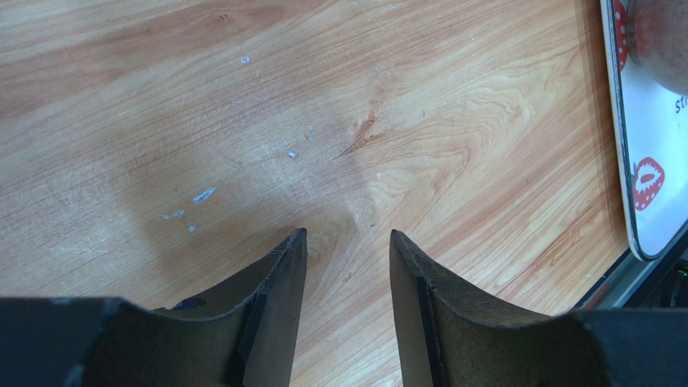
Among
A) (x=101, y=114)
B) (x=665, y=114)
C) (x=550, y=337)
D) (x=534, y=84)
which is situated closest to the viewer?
(x=550, y=337)

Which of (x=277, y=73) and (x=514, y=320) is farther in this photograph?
(x=277, y=73)

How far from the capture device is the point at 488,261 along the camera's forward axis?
218 millimetres

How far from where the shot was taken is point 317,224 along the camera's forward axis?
15.7 centimetres

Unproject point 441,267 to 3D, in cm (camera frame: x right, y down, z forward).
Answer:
(2.7, 2.1, 10.2)

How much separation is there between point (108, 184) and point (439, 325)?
0.115m

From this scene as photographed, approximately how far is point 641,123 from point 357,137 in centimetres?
26.7

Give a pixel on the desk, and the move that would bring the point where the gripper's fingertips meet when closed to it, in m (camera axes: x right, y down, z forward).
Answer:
(243, 121), offset (-0.041, -0.048, -0.013)

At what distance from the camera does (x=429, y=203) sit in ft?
0.617

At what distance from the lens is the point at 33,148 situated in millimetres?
107

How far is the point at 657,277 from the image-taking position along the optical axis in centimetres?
33.3

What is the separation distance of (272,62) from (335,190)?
0.060m

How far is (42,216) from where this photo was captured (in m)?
0.110

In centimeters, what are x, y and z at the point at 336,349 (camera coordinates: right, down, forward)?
(-0.6, 7.5, 17.2)

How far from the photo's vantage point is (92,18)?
10.9 centimetres

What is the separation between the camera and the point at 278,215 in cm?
14.8

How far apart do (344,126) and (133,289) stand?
0.105 meters
